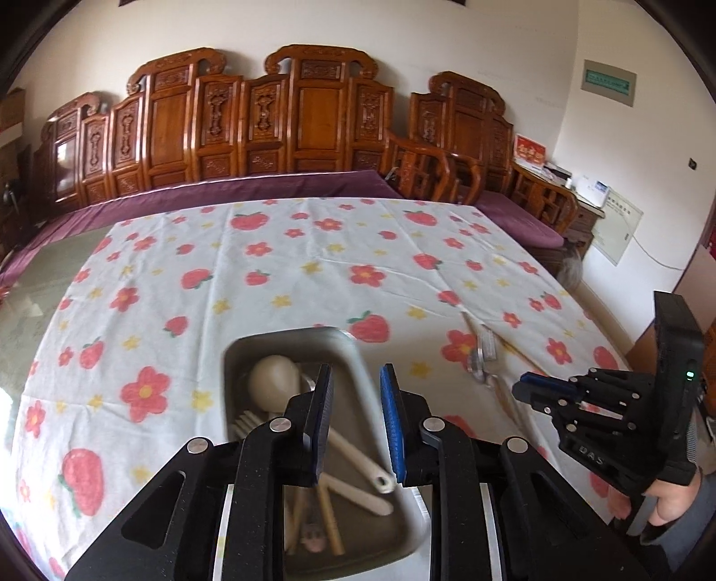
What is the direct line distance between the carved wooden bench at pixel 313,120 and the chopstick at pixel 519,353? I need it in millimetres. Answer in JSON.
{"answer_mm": 1205}

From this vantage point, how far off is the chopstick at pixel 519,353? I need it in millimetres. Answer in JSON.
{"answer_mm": 336}

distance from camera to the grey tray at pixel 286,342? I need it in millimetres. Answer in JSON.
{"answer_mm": 253}

